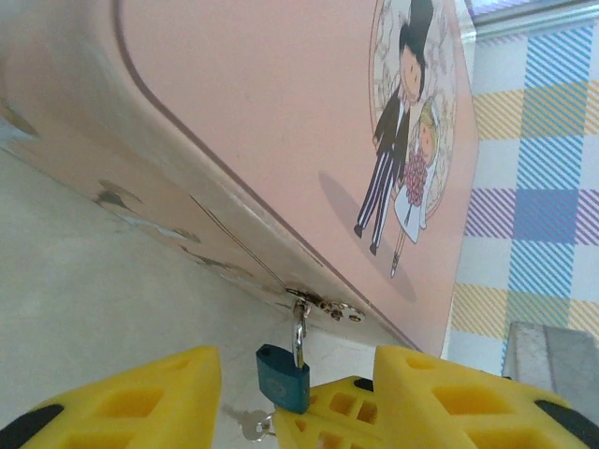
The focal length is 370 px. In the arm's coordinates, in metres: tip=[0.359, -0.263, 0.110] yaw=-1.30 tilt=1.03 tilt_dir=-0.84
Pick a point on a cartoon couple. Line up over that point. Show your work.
Cartoon couple: at (402, 140)
Spot straight below the gripper: (107, 309)
Offset right in the picture: about 0.074 m
Offset up in the picture: about 0.066 m
Picture right, in the arm's axes = (cos(yaw), sin(yaw)) = (cos(-1.30), sin(-1.30)) = (0.267, -0.964)
Picture up, in the arm's axes = (-sin(yaw), cos(yaw)) = (0.964, 0.267)
Move = offset right * picture right + offset up * picture up = 0.074 * (0.267, -0.964) + 0.066 * (0.964, 0.267) = (0.083, -0.054) m
Goal = tip + move = (0.359, -0.263) + (0.083, -0.054) = (0.442, -0.317) m
Distance to move = sqrt(0.083^2 + (-0.054)^2) = 0.099 m
Lined up to begin with (within 0.02 m)? 0.099 >= 0.02, so no
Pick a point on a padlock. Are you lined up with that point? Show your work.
Padlock: at (283, 379)
Spot straight below the gripper: (107, 309)
Offset right in the picture: about 0.045 m
Offset up in the picture: about -0.033 m
Picture right, in the arm's axes = (cos(yaw), sin(yaw)) = (cos(-1.30), sin(-1.30)) = (0.267, -0.964)
Picture up, in the arm's axes = (-sin(yaw), cos(yaw)) = (0.964, 0.267)
Move = offset right * picture right + offset up * picture up = 0.045 * (0.267, -0.964) + (-0.033) * (0.964, 0.267) = (-0.020, -0.052) m
Goal = tip + move = (0.359, -0.263) + (-0.020, -0.052) = (0.339, -0.315) m
Distance to move = sqrt((-0.020)^2 + (-0.052)^2) = 0.056 m
Lined up (within 0.02 m)? 0.056 >= 0.02, so no
